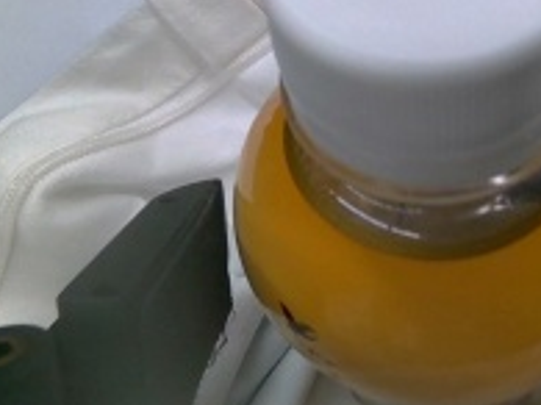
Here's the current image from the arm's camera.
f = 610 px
Work out how far the surface at (403, 289) is from the camera's viewpoint. Answer: Approximately 64 mm.
nearer the camera? the surface at (295, 270) or the surface at (198, 106) Answer: Pretty sure it's the surface at (295, 270).
closest to cam between the surface at (176, 4) and the surface at (187, 386)? Answer: The surface at (187, 386) is nearer the lens.
Is the surface at (242, 353) out past 70 mm from the camera? Reply YES or NO. Answer: YES
Please report the distance between the lens and the surface at (1, 226). Answer: 180 mm or so.
Using depth, how far is the surface at (176, 4) from the surface at (187, 386)? Answer: They're about 120 mm apart.
